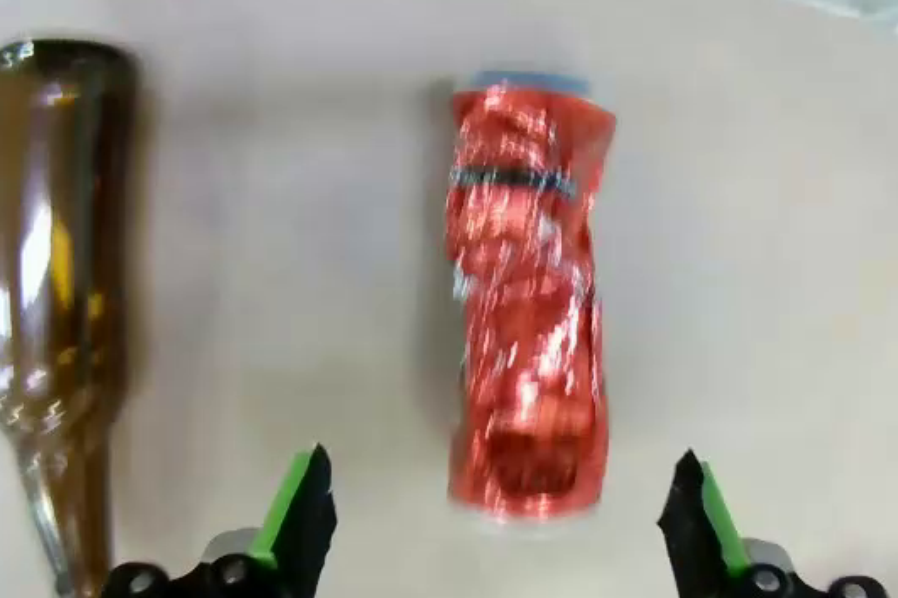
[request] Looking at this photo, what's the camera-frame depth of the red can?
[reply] 171 mm
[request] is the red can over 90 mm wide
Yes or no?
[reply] no
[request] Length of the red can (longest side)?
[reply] 122 mm
